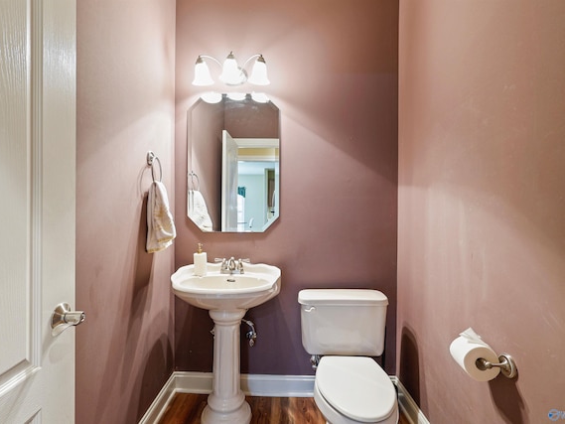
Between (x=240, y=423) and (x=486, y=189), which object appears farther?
(x=240, y=423)

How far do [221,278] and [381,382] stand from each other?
97cm

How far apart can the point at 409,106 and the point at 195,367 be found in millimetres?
2077

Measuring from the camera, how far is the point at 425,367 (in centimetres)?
151

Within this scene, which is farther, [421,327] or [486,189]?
[421,327]

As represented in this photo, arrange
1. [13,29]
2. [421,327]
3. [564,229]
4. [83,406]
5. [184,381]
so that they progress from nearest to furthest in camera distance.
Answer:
[13,29] < [564,229] < [83,406] < [421,327] < [184,381]

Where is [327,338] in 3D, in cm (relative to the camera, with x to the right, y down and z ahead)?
(24, 70, 164)

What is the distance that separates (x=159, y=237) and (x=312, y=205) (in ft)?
3.05

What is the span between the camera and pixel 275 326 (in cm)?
189

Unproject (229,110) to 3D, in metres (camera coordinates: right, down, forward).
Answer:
(-0.34, -0.65, 1.89)

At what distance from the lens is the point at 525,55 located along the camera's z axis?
2.99ft

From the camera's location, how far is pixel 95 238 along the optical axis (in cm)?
108

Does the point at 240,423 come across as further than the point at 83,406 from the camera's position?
Yes

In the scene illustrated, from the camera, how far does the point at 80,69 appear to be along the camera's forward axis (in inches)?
39.5

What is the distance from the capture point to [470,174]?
1.16 meters

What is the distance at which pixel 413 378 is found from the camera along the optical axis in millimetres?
1641

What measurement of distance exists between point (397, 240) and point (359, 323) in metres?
0.58

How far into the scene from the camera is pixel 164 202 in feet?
4.83

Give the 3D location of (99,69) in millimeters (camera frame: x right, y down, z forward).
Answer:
(-703, -549, 1107)

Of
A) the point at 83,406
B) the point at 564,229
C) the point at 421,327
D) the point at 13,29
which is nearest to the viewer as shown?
the point at 13,29

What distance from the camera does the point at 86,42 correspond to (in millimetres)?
1034

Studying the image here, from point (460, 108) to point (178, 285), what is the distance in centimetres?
148

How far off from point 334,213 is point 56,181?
1.49m
